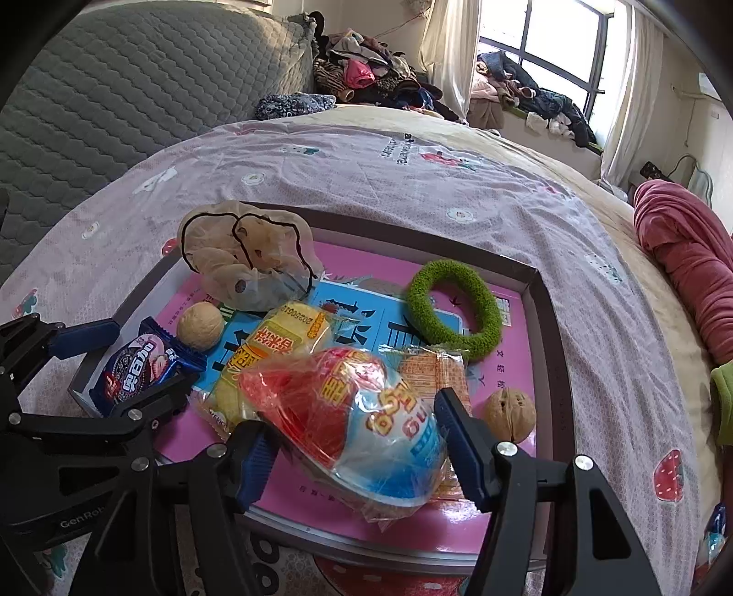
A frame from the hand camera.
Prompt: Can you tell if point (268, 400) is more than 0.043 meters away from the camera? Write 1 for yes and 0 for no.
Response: 1

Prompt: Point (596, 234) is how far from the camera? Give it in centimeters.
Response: Around 37.1 centimeters

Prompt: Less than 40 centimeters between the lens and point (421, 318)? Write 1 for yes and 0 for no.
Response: 1

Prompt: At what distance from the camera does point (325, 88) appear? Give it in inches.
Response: Around 44.1 inches

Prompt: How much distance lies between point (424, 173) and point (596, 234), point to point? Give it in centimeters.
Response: Around 34.4 centimeters

